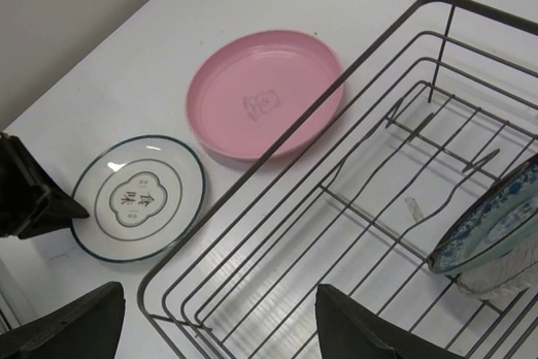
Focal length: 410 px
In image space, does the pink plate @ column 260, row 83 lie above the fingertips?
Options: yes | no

yes

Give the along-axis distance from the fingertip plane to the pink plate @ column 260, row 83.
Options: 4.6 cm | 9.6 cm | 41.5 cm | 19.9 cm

41.5 cm

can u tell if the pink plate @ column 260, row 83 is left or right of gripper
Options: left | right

right

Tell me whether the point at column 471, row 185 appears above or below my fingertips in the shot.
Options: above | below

above

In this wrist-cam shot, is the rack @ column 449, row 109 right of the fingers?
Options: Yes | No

Yes

